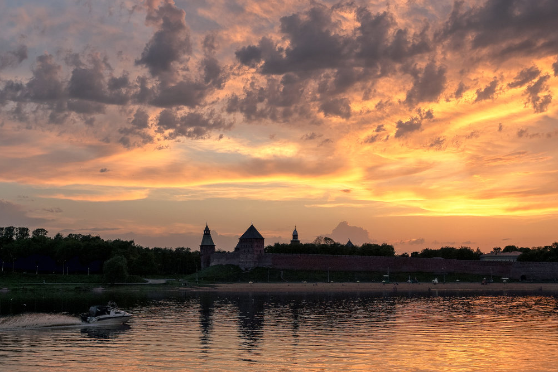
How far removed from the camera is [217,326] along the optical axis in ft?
155

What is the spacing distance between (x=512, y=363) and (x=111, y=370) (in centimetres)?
2098

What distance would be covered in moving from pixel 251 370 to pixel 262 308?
127 ft

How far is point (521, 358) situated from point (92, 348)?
82.7 ft

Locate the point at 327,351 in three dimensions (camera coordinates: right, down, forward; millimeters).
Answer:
(2915, 9886, 34587)

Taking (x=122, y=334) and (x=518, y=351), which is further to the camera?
(x=122, y=334)

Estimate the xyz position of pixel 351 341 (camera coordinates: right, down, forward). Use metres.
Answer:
(4.83, 10.35, 38.45)

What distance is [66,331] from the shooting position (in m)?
43.8

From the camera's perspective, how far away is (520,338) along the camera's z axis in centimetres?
4152

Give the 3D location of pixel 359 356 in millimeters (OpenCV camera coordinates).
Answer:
(4546, 9617, 32675)

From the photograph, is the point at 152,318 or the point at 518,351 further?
the point at 152,318

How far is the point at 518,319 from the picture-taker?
56550mm

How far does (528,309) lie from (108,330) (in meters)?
49.2

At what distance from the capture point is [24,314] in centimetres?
5432

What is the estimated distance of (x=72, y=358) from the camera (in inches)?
1233

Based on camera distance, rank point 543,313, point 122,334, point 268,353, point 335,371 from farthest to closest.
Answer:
point 543,313 > point 122,334 > point 268,353 > point 335,371

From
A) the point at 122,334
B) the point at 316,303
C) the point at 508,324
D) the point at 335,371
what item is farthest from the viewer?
the point at 316,303

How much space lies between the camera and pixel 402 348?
35.8 metres

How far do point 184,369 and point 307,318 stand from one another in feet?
93.0

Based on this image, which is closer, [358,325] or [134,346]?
[134,346]

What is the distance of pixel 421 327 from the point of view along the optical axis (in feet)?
156

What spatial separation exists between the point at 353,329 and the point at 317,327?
3478mm

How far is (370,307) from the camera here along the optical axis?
227 feet
